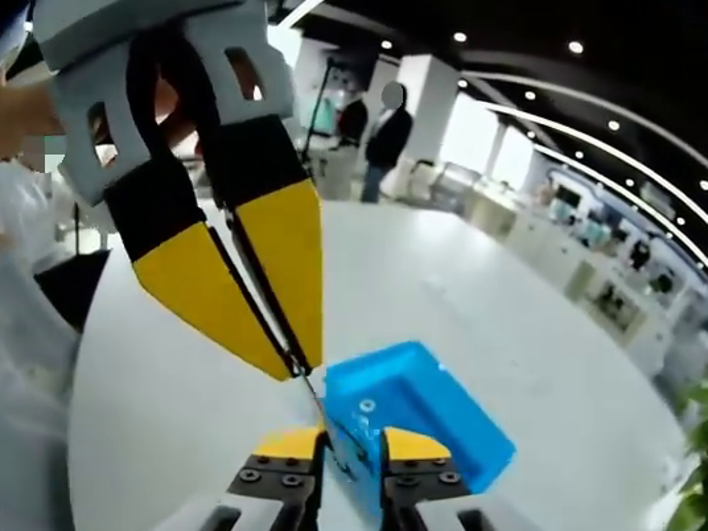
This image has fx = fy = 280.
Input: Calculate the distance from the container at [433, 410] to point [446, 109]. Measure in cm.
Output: around 406.2 cm
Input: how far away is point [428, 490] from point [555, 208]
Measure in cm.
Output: around 497.2 cm
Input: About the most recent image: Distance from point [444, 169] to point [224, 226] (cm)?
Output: around 258.6 cm
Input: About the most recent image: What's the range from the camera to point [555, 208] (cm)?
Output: around 364.8 cm
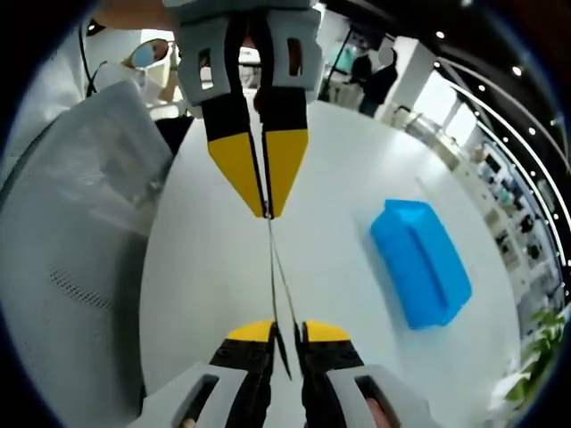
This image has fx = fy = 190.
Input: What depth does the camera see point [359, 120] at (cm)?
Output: around 59.3 cm
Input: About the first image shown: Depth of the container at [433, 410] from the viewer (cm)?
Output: around 27.2 cm
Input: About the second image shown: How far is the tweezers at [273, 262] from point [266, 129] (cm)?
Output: around 12.7 cm
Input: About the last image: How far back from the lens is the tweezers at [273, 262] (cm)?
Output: around 18.2 cm
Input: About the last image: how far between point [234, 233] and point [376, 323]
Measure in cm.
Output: around 18.0 cm
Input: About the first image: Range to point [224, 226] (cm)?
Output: around 54.6 cm
